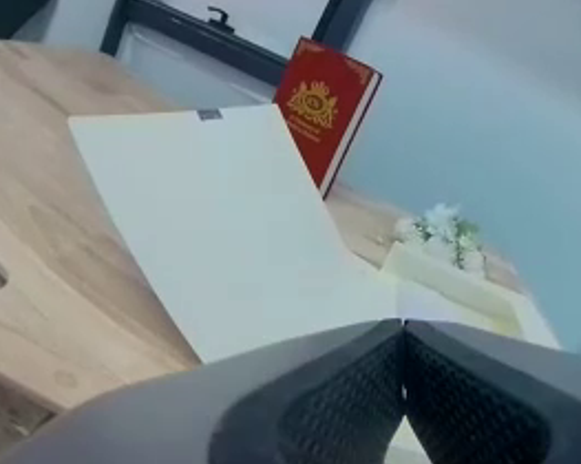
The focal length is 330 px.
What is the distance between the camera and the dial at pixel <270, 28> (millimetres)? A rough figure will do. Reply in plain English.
This image doesn't seem to have a dial in it.
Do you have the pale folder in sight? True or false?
True
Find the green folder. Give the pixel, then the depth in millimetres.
I can't spot any green folder.
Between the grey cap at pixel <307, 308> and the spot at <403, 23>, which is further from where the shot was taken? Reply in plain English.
I don't see any grey cap in this image.
